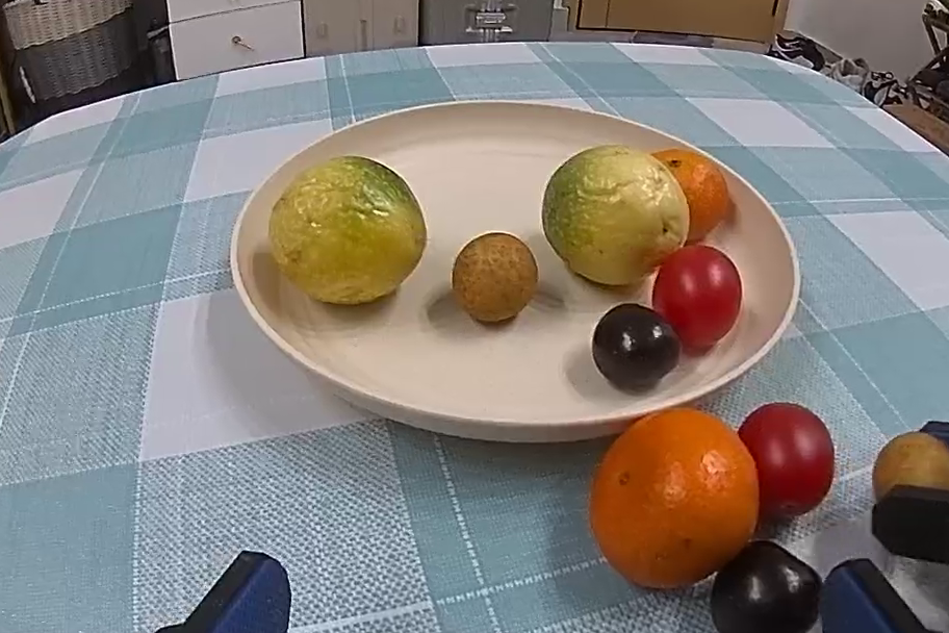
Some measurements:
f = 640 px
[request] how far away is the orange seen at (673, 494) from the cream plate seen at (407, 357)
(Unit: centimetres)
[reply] about 11.3 centimeters
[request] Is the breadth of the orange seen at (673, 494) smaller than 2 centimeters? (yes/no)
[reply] no
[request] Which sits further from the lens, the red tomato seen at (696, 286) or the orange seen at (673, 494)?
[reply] the red tomato
